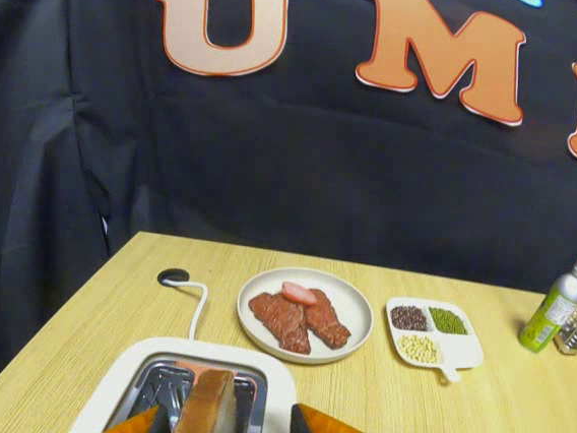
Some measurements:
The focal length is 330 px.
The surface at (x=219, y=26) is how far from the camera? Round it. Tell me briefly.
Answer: 23 inches or so.
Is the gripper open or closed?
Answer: The gripper is open.
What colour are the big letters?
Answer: The big letters are orange.
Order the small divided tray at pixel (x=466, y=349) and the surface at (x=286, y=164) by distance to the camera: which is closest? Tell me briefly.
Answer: Closer: the small divided tray at pixel (x=466, y=349)
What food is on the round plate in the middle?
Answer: Meat
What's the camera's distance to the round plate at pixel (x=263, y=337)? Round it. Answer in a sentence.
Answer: The depth is 16 inches.
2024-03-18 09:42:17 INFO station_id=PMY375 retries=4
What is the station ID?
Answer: It is PMY375
